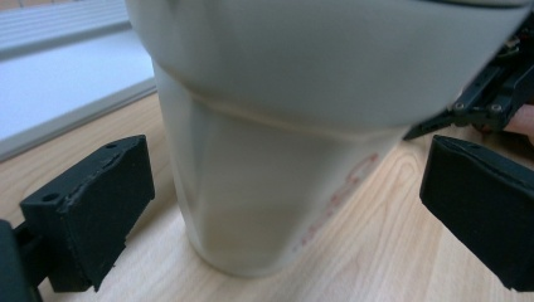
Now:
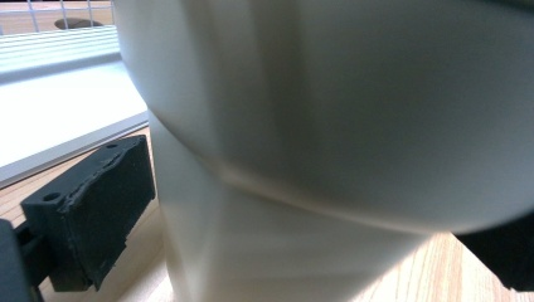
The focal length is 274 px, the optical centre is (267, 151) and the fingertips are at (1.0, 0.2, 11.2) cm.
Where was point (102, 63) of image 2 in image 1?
[97, 37]
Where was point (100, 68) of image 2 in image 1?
[95, 41]
